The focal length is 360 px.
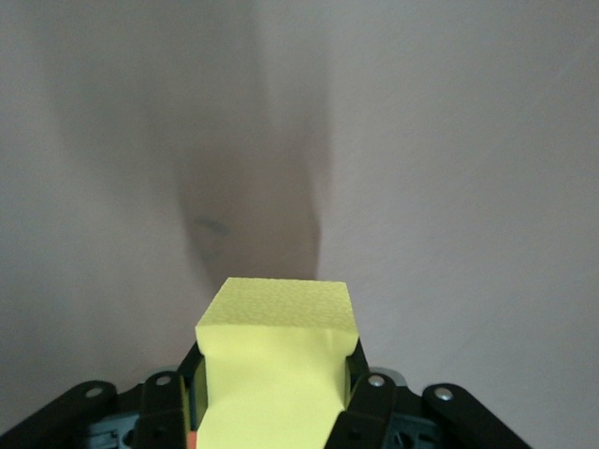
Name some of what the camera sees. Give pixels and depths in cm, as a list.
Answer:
- yellow cube [277, 347]: 13.1 cm

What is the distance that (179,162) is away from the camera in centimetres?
20.3

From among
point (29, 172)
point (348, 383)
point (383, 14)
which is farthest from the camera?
point (29, 172)

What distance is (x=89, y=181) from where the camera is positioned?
20.5cm

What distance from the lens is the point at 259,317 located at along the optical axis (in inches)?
5.44

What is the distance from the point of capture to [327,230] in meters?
0.22

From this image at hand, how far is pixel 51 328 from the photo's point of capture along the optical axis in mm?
233

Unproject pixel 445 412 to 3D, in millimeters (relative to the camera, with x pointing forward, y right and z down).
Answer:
(100, 39, 51)

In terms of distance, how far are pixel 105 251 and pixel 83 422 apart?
0.14 meters

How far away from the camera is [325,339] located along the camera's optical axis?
131mm

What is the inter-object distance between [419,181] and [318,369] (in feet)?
0.42

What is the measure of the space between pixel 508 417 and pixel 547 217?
0.498 ft

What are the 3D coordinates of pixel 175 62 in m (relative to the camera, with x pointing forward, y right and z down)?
(0.188, -0.066, -0.087)

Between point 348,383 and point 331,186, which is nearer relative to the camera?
point 348,383

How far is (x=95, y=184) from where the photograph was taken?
0.21 m

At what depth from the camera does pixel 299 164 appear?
205 millimetres

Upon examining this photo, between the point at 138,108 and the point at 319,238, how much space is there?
0.12 meters

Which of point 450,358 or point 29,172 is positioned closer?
point 29,172
